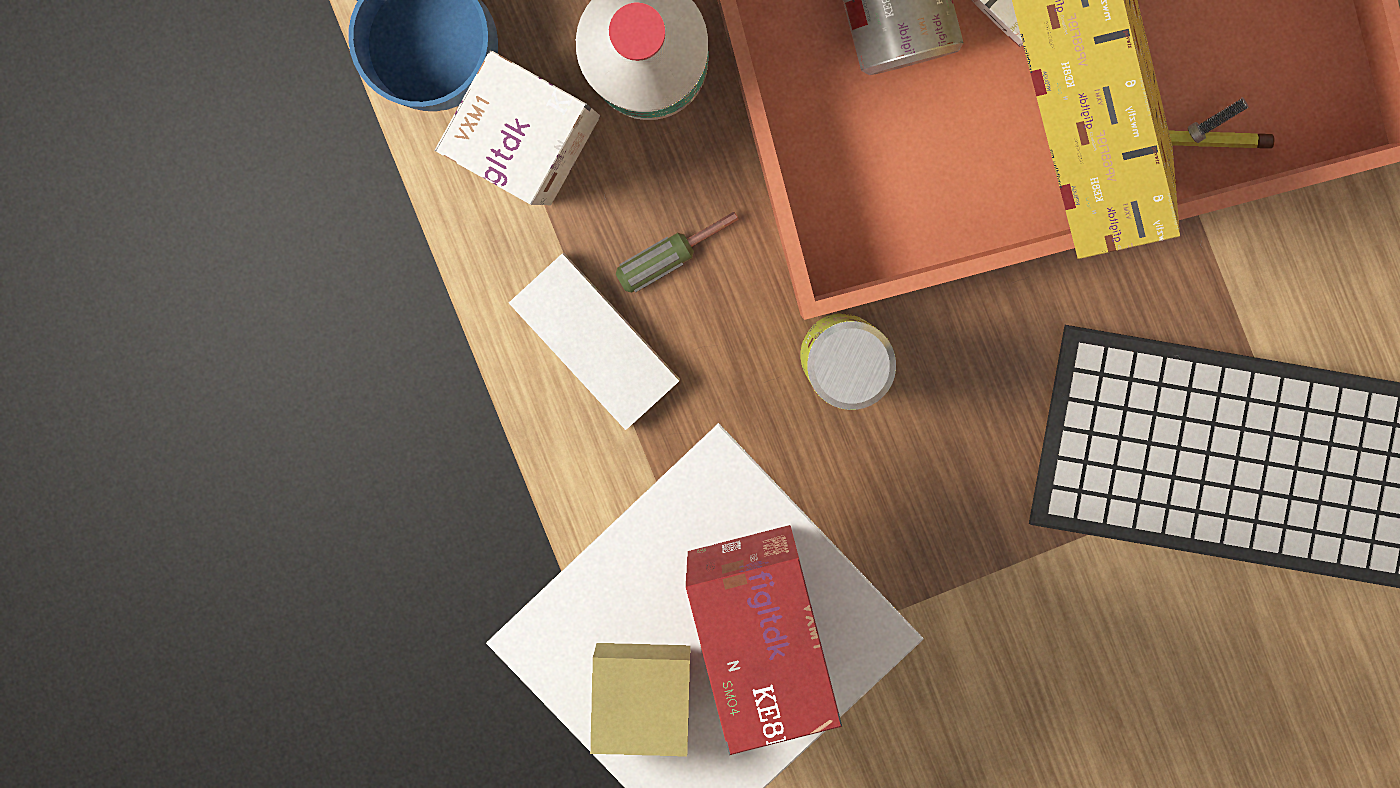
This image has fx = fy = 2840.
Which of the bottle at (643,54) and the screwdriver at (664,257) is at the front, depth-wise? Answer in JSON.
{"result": "bottle"}
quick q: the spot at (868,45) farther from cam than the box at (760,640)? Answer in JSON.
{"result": true}
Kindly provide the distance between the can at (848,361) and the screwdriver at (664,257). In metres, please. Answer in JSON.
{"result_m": 0.17}
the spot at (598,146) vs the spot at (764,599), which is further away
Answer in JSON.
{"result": "spot at (598,146)"}
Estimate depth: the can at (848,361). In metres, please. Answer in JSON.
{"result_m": 1.69}
